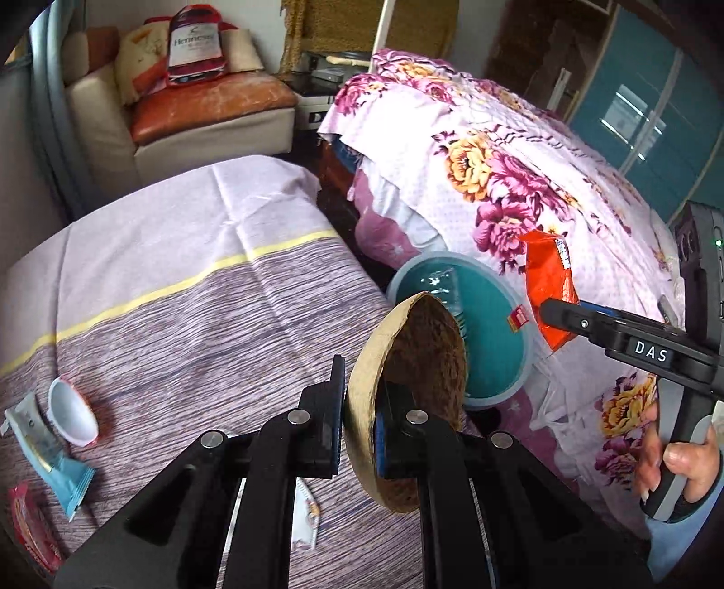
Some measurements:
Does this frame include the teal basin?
yes

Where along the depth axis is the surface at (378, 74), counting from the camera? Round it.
~64cm

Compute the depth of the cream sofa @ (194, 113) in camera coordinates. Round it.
~69cm

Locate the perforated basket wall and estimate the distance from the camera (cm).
perforated basket wall not found

